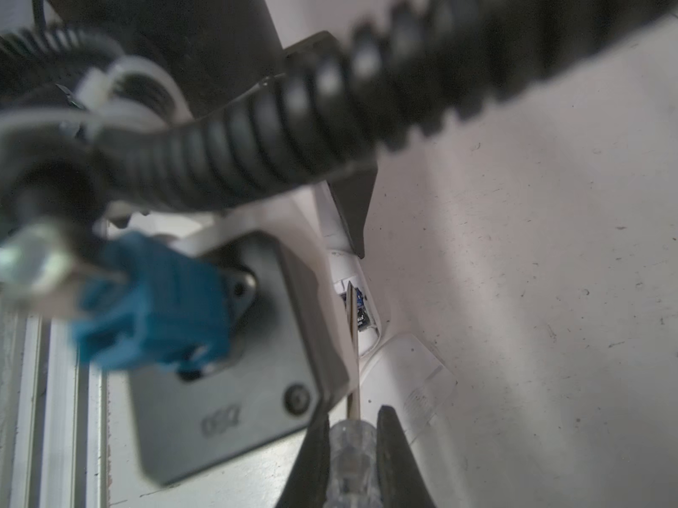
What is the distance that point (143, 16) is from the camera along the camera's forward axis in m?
0.068

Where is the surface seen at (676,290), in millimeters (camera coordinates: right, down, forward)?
(195, 19, 160)

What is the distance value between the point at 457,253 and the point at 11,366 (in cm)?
31.2

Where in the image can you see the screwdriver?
[353,449]

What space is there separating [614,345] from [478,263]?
0.082 meters

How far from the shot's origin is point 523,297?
16.9 cm

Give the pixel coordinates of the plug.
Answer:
(155, 303)

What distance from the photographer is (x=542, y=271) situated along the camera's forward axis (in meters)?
0.173

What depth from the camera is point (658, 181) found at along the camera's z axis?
0.602 ft

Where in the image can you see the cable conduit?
[261, 145]

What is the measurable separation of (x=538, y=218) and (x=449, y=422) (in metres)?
0.133

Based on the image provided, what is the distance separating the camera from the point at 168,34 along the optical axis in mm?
71

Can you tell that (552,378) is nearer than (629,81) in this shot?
Yes

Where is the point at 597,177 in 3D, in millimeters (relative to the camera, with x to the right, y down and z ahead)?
(172, -48, 189)

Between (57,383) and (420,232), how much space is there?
0.261m

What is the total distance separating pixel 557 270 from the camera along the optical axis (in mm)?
172

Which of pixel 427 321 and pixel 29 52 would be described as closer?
pixel 29 52

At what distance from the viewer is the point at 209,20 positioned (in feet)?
0.254

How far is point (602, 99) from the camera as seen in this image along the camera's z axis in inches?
8.23

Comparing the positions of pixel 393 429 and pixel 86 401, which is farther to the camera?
pixel 86 401
